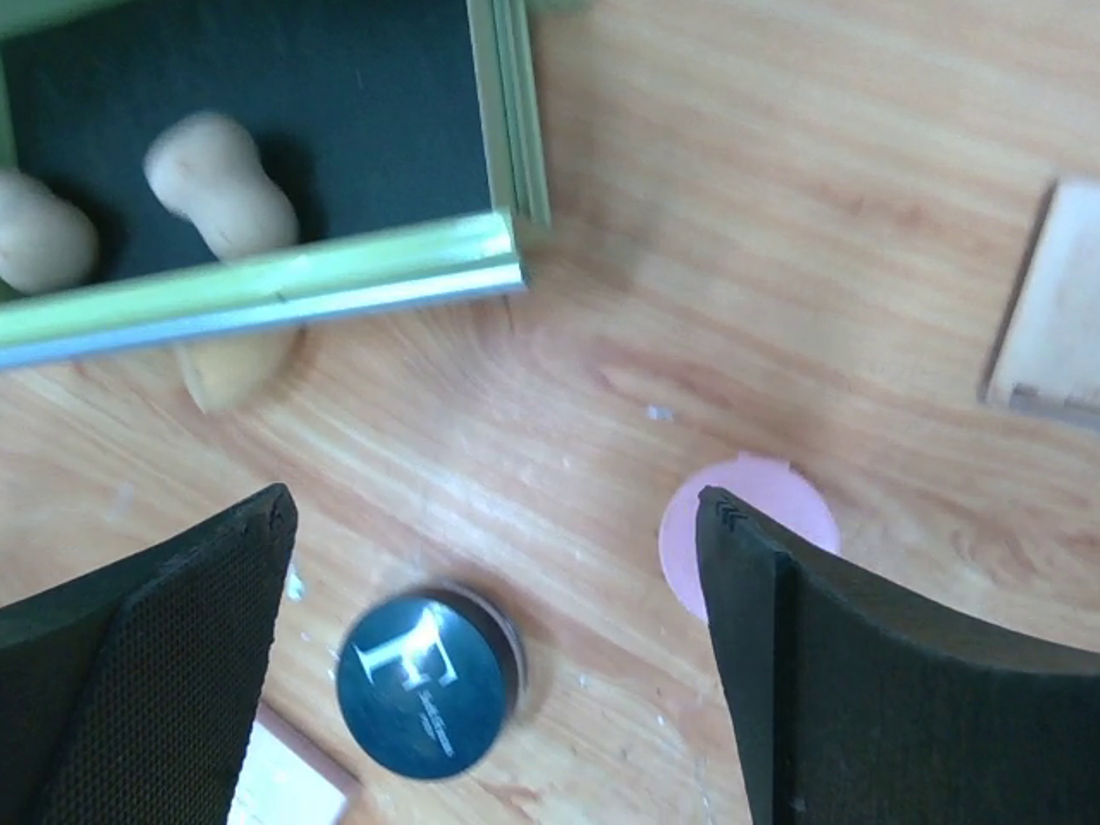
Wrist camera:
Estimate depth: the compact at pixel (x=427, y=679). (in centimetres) around 24.9 cm
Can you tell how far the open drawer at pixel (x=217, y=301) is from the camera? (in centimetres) around 22.4 cm
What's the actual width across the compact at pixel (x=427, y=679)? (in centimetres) around 6.8 cm
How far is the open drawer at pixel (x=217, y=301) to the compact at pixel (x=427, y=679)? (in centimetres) around 14.0 cm
